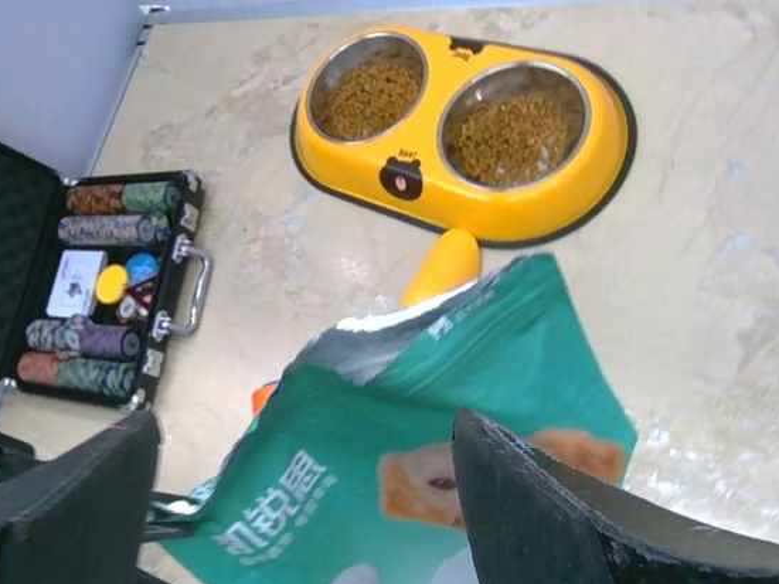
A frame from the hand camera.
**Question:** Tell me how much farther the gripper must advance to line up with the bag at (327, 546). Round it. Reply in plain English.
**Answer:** Only counting the approach direction, the bag at (327, 546) is forward of the fingertip plane by 5 cm.

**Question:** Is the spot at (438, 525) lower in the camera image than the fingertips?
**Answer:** Yes.

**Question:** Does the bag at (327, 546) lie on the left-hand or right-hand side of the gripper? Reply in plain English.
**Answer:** To grasp the bag at (327, 546), the jaws have to slide right.

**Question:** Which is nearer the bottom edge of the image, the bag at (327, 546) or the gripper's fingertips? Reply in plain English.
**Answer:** The bag at (327, 546) is closer to the bottom edge than the gripper's fingertips.

